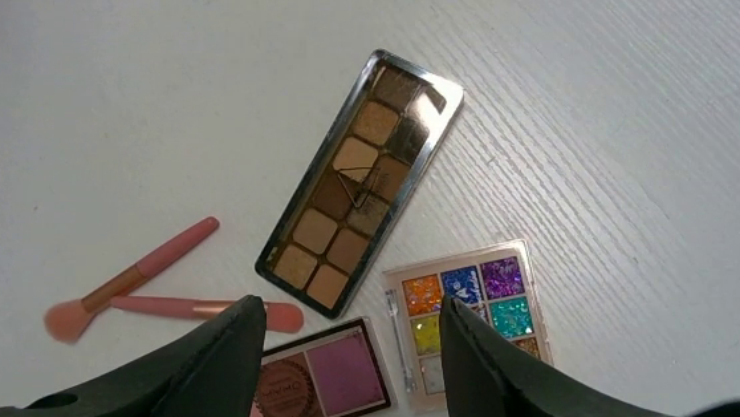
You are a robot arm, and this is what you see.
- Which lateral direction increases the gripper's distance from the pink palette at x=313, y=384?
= right
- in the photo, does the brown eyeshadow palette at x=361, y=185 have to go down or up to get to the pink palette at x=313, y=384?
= down
